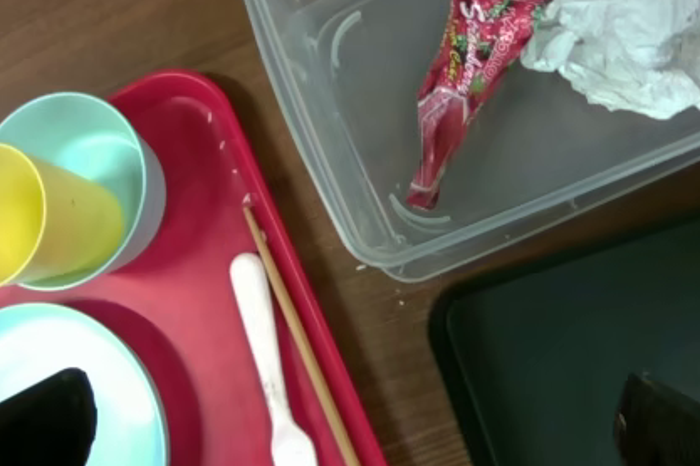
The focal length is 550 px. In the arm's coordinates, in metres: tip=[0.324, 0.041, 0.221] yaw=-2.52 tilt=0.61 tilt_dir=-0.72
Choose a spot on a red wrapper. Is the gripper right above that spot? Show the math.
Red wrapper: pixel (496, 12)
Where the gripper would land: (419, 320)
Gap right in the picture ≈ 0.048 m
Gap up in the picture ≈ 0.173 m
Picture right, in the arm's axes = (cos(yaw), sin(yaw)) = (cos(-2.52), sin(-2.52)) = (-0.813, -0.582)
Picture up, in the arm's axes = (-sin(yaw), cos(yaw)) = (0.582, -0.813)
Move = gap right · picture right + gap up · picture up = 0.048 · (-0.813, -0.582) + 0.173 · (0.582, -0.813) = (0.062, -0.169) m
Target = tip + move = (0.324, 0.041) + (0.062, -0.169) = (0.386, -0.128) m
Length of the move = √(0.062² + (-0.169)²) = 0.180 m
Lined up (within 0.02 m)? 0.180 ≥ 0.02, so no
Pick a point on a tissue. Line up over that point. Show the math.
Tissue: pixel (637, 39)
Where the gripper would land: (419, 320)
Gap right in the picture ≈ 0.109 m
Gap up in the picture ≈ 0.135 m
Picture right, in the arm's axes = (cos(yaw), sin(yaw)) = (cos(-2.52), sin(-2.52)) = (-0.813, -0.582)
Picture up, in the arm's axes = (-sin(yaw), cos(yaw)) = (0.582, -0.813)
Move = gap right · picture right + gap up · picture up = 0.109 · (-0.813, -0.582) + 0.135 · (0.582, -0.813) = (-0.010, -0.173) m
Target = tip + move = (0.324, 0.041) + (-0.010, -0.173) = (0.314, -0.132) m
Length of the move = √((-0.010)² + (-0.173)²) = 0.173 m
Lined up to begin with (within 0.02 m)? 0.173 ≥ 0.02, so no
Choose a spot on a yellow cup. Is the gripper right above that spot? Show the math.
Yellow cup: pixel (20, 222)
Where the gripper would land: (419, 320)
Gap right in the picture ≈ -0.234 m
Gap up in the picture ≈ 0.057 m
Picture right, in the arm's axes = (cos(yaw), sin(yaw)) = (cos(-2.52), sin(-2.52)) = (-0.813, -0.582)
Picture up, in the arm's axes = (-sin(yaw), cos(yaw)) = (0.582, -0.813)
Move = gap right · picture right + gap up · picture up = -0.234 · (-0.813, -0.582) + 0.057 · (0.582, -0.813) = (0.223, 0.090) m
Target = tip + move = (0.324, 0.041) + (0.223, 0.090) = (0.547, 0.131) m
Length of the move = √(0.223² + 0.090²) = 0.240 m
Lined up (within 0.02 m)? 0.240 ≥ 0.02, so no
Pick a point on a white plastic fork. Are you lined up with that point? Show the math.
White plastic fork: pixel (289, 441)
Where the gripper would land: (419, 320)
Gap right in the picture ≈ -0.074 m
Gap up in the picture ≈ -0.070 m
Picture right, in the arm's axes = (cos(yaw), sin(yaw)) = (cos(-2.52), sin(-2.52)) = (-0.813, -0.582)
Picture up, in the arm's axes = (-sin(yaw), cos(yaw)) = (0.582, -0.813)
Move = gap right · picture right + gap up · picture up = -0.074 · (-0.813, -0.582) + (-0.070) · (0.582, -0.813) = (0.019, 0.100) m
Target = tip + move = (0.324, 0.041) + (0.019, 0.100) = (0.343, 0.141) m
Length of the move = √(0.019² + 0.100²) = 0.102 m
Lined up (within 0.02 m)? 0.102 ≥ 0.02, so no
